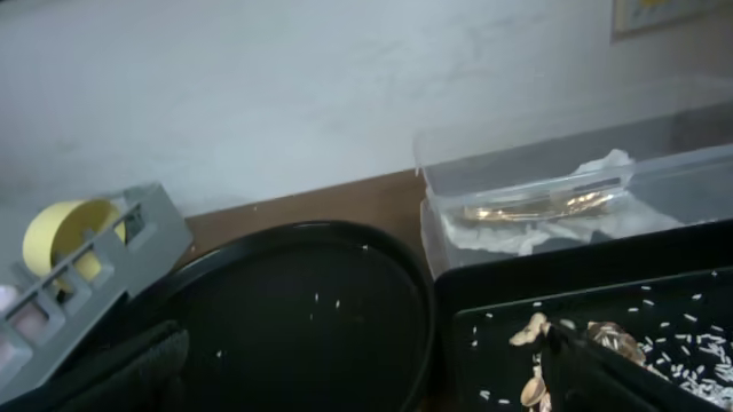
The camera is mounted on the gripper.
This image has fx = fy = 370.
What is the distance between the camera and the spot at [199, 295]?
Maybe 441mm.
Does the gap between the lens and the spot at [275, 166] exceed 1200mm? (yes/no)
No
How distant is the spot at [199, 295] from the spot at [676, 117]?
~674mm
